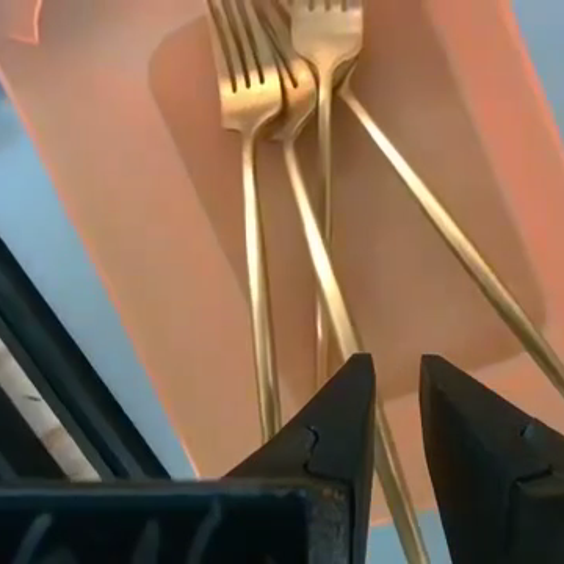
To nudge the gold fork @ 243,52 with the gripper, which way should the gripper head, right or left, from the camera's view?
left
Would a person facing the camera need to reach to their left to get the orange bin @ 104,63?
no
